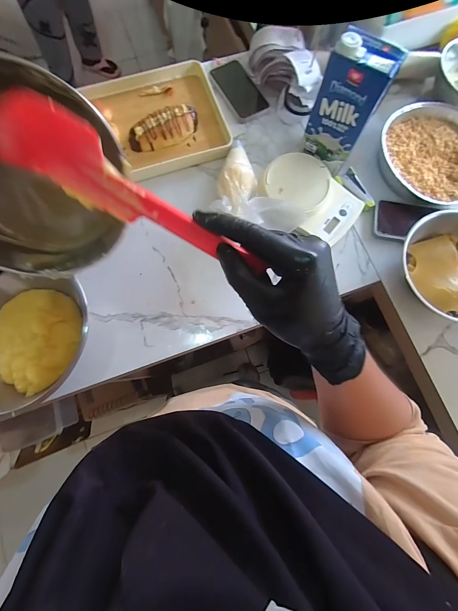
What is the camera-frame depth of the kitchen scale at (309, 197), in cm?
51.5
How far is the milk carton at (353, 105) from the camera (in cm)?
45.9
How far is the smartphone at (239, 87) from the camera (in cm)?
58.4
